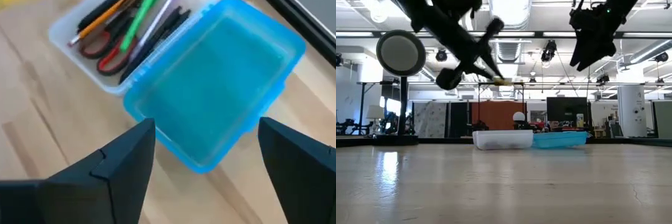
* **measured depth of the red-handled scissors located at (98, 53) (m):** 0.322
* **the red-handled scissors located at (98, 53) left/right of gripper:** left
